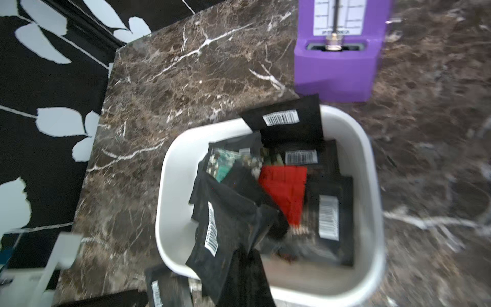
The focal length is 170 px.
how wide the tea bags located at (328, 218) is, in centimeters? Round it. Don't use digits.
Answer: Two centimetres
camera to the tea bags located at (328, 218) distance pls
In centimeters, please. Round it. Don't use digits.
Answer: Seventeen centimetres
